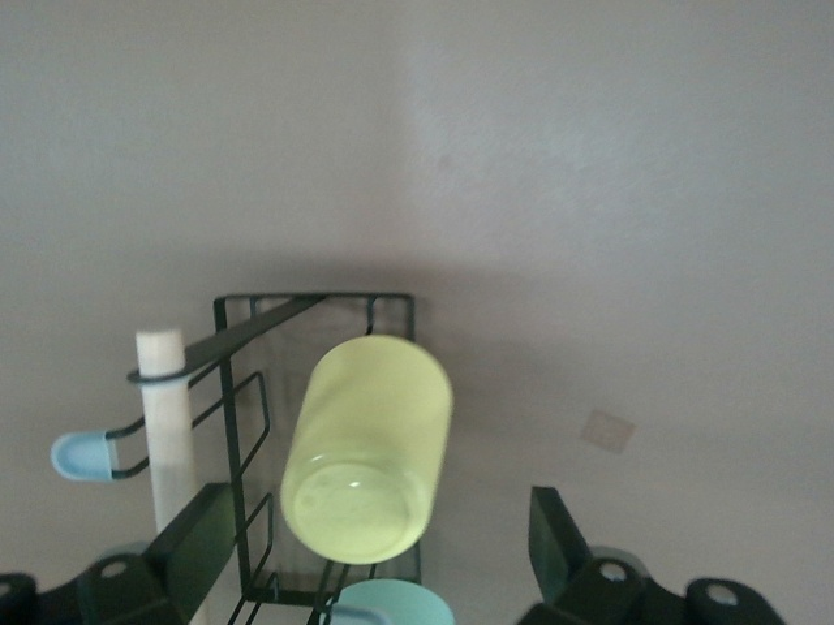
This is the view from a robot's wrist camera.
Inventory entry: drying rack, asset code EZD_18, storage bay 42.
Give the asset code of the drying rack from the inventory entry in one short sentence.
The asset code of the drying rack is EZD_18.
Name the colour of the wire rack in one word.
Black
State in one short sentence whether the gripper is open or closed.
The gripper is open.
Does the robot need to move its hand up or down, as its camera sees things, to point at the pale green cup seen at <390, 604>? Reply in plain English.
Go down.
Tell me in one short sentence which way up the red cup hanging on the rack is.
The cup hanging on the rack is pale yellow-green rather than red, and its base faces the camera.
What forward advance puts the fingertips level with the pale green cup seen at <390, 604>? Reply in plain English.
10.9 cm.
